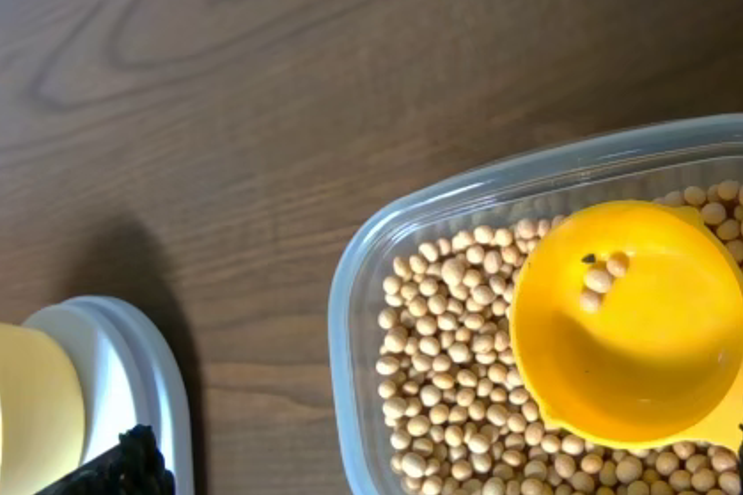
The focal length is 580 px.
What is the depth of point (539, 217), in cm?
18.5
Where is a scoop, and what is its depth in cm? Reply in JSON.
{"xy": [641, 366], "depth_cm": 17.2}
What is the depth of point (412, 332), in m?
0.195
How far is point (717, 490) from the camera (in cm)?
15.5
